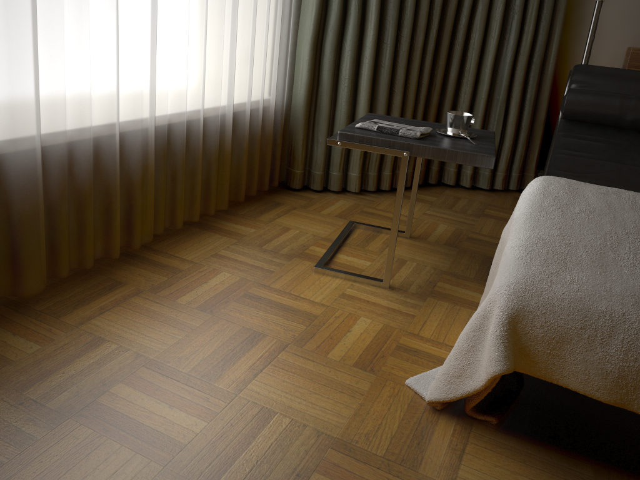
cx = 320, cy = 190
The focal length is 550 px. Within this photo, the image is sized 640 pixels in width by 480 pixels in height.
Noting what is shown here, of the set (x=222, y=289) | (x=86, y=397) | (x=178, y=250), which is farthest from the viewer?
(x=178, y=250)

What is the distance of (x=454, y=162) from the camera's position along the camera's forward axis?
5.82ft

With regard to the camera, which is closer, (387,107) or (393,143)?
(393,143)

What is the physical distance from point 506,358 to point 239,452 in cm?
59

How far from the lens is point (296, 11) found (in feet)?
8.74

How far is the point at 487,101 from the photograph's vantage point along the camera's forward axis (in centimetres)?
316

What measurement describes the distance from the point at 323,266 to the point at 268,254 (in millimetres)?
233

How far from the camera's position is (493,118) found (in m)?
3.16

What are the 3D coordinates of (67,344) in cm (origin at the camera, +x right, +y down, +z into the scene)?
(-66, 40, 144)

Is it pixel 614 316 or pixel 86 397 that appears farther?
pixel 86 397

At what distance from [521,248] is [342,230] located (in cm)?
119

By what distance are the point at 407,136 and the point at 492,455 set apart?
101 cm

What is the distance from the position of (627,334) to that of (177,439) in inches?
37.5

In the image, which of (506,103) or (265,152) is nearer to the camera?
(265,152)

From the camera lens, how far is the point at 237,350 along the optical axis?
4.88ft

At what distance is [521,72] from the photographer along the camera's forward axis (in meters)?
3.09

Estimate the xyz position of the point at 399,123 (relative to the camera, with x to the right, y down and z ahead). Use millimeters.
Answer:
(306, -259, 2137)

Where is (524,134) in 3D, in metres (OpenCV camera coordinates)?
(1.18, -0.32, 3.20)

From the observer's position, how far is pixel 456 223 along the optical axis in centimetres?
267

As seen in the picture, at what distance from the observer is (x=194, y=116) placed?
2116mm

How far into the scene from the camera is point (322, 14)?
8.84 ft

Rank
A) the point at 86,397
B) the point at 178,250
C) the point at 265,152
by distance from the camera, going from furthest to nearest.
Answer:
1. the point at 265,152
2. the point at 178,250
3. the point at 86,397

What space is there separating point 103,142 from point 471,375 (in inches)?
49.9
